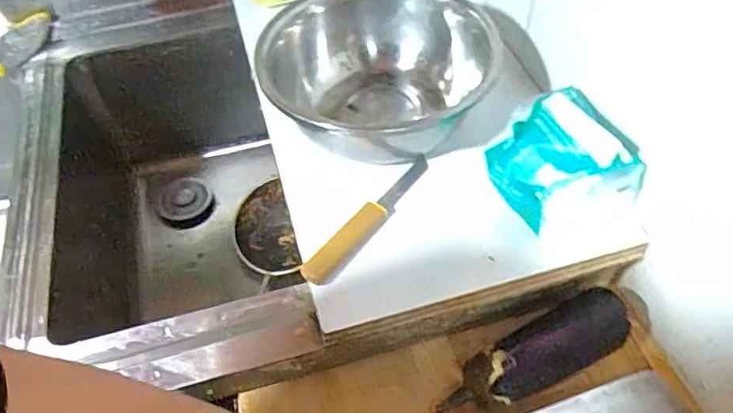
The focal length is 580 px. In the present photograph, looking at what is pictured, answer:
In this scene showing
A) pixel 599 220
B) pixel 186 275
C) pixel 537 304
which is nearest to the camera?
pixel 599 220

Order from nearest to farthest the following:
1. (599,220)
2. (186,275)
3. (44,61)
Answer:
(599,220) → (44,61) → (186,275)

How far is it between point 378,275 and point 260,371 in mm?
132

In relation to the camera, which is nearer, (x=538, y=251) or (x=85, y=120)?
(x=538, y=251)

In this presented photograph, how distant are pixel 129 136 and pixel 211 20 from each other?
0.229 meters

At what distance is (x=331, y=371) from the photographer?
0.542 m

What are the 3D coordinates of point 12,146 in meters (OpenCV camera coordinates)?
(-0.527, -0.090, 0.861)

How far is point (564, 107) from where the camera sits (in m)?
0.519

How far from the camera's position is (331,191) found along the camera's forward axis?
23.51 inches

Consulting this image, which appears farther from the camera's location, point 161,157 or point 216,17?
point 161,157

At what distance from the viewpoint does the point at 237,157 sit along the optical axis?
962 mm

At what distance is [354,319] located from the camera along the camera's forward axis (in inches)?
18.65

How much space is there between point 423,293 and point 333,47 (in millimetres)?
300

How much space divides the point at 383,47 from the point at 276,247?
36.4 centimetres

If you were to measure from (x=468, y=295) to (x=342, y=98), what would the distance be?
28.7cm

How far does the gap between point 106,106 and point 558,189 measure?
2.223 ft

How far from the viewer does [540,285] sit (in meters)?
0.512

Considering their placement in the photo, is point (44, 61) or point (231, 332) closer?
point (231, 332)

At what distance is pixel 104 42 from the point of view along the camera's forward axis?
0.819 metres

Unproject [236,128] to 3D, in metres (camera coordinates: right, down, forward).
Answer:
(-0.210, -0.125, 0.936)

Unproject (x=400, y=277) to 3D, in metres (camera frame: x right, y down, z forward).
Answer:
(0.029, 0.062, 0.497)

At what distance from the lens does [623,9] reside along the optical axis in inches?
24.10

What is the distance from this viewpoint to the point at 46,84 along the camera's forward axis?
31.65 inches
